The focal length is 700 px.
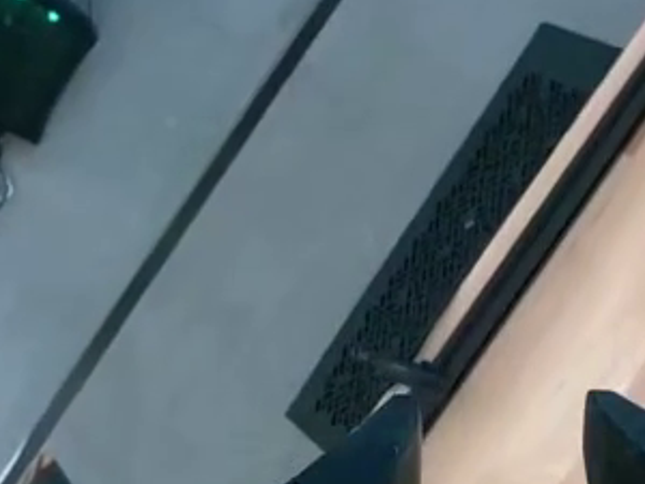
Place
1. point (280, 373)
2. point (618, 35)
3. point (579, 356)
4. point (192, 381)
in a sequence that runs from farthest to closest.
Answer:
point (192, 381), point (280, 373), point (618, 35), point (579, 356)

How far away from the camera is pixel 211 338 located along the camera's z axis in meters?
1.855

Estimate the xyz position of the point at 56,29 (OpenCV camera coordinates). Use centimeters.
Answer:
(-90.3, -73.1, 267.0)

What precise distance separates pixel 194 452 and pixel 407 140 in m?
0.925

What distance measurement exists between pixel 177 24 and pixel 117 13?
1.161ft

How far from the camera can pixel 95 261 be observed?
227.8cm

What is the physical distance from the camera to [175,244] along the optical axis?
2086 millimetres

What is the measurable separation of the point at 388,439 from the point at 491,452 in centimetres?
39.1

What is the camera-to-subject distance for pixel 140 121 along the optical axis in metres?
2.404

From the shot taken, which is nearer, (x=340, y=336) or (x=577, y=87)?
(x=577, y=87)

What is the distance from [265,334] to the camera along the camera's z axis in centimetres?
174.7

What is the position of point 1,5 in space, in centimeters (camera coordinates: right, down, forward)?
(-104.0, -77.2, 256.9)

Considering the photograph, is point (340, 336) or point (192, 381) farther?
point (192, 381)

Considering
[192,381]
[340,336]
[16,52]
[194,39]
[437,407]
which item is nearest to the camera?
[437,407]

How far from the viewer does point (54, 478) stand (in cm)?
200.9

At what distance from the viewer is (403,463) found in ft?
0.263

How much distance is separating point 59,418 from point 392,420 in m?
2.212

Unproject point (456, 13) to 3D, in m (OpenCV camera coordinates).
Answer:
(0.345, -0.574, 1.781)

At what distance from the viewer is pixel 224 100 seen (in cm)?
218.9

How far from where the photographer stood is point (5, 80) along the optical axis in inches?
104.55

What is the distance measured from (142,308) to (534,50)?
1478mm

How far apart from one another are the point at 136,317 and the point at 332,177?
70.8 cm
